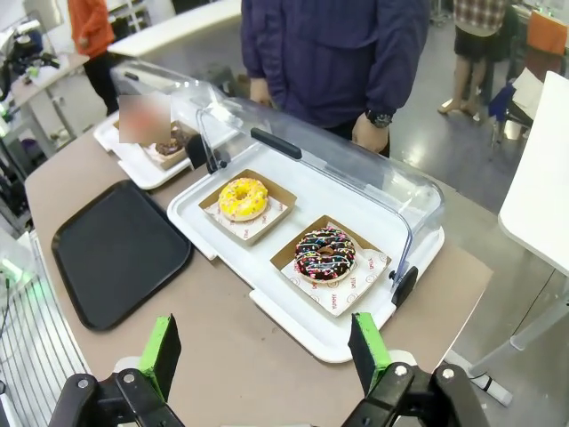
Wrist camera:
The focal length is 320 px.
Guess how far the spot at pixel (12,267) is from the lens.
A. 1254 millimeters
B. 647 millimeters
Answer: B
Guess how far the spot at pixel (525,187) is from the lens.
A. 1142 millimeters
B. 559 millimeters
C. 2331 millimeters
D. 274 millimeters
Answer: B
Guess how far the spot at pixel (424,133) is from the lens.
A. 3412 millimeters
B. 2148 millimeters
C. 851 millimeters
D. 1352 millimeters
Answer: B
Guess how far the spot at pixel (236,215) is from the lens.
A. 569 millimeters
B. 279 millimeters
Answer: A
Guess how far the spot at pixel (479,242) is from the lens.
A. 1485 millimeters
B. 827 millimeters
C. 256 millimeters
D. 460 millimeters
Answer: A
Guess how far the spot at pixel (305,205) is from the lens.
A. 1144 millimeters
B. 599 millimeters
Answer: B
